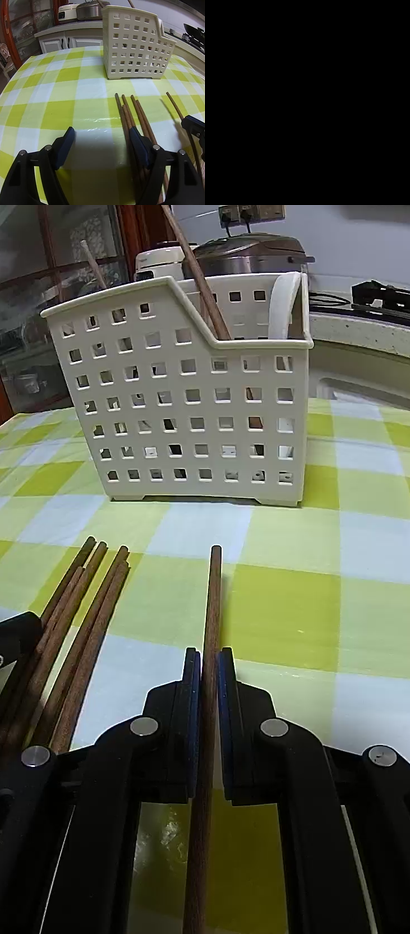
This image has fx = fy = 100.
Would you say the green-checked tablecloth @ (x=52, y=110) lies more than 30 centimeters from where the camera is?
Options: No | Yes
No
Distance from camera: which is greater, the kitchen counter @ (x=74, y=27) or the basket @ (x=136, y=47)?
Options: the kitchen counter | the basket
the kitchen counter
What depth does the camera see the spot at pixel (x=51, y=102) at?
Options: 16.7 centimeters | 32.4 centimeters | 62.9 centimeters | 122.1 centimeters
16.7 centimeters
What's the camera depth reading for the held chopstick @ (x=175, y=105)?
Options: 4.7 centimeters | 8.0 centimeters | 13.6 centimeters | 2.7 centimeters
13.6 centimeters
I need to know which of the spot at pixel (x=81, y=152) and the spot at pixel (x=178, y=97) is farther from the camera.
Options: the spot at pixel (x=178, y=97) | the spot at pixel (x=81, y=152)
the spot at pixel (x=178, y=97)
